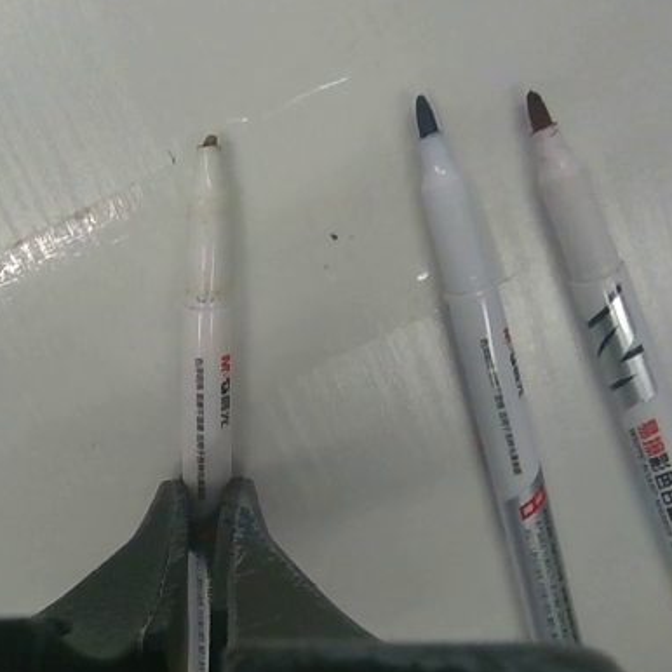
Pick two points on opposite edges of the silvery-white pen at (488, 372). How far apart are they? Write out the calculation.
Physical size ~ 1.0 cm
Edges: (463, 379), (515, 365)
Size in pixels = sqrt((515 - 463)**2 + (379 - 365)**2) = 54 px
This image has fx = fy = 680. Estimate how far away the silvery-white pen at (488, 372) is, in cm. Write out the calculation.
Depth = focal length * physical size / size in pixels = 680 * 1.0 / 54 = 12.6 cm
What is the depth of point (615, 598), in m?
0.158
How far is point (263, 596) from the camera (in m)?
0.085
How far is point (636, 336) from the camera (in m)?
0.130
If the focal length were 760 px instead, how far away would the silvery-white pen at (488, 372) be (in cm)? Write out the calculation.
Depth = focal length * physical size / size in pixels = 760 * 1.0 / 54 = 14.1 cm
